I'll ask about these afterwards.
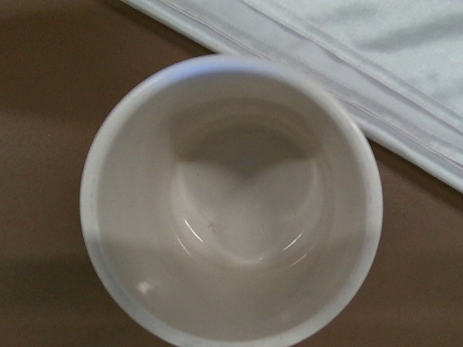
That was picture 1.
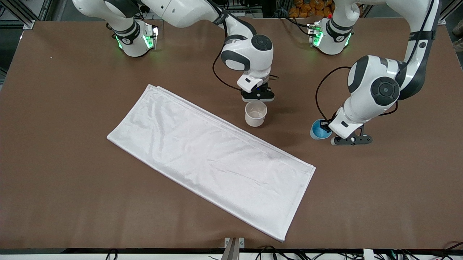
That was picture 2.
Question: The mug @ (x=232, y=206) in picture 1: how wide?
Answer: about 4.1in

